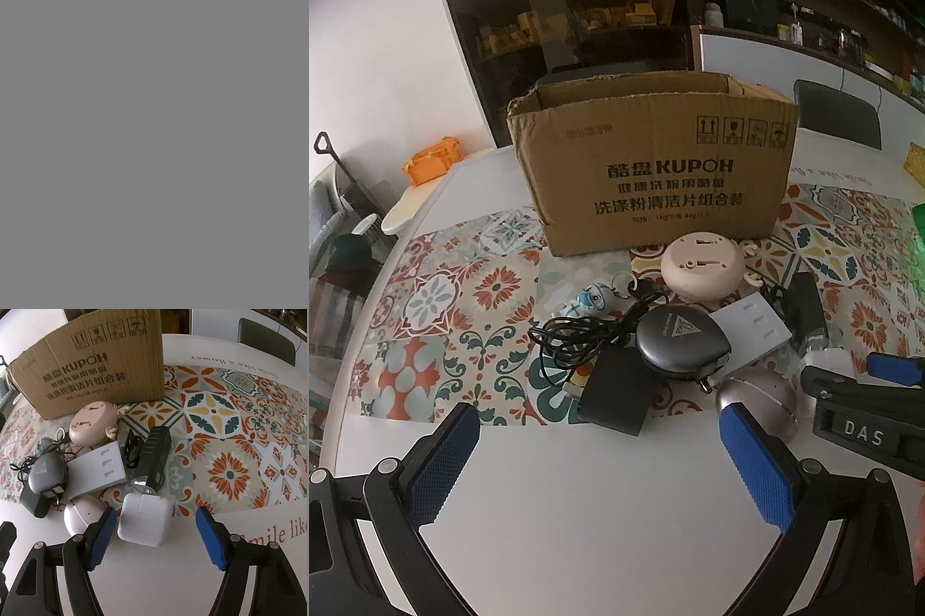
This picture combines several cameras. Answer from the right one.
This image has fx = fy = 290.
| camera depth of the black brick adapter seen at x=614, y=395 | 6.8 inches |
| further back: the grey round case seen at x=679, y=338 or the small figurine keychain seen at x=595, y=299 | The small figurine keychain |
| depth of the open cardboard box seen at x=649, y=167 | 8.3 inches |
| proximity winner point x=606, y=528 vs point x=516, y=241 | Point x=606, y=528 |
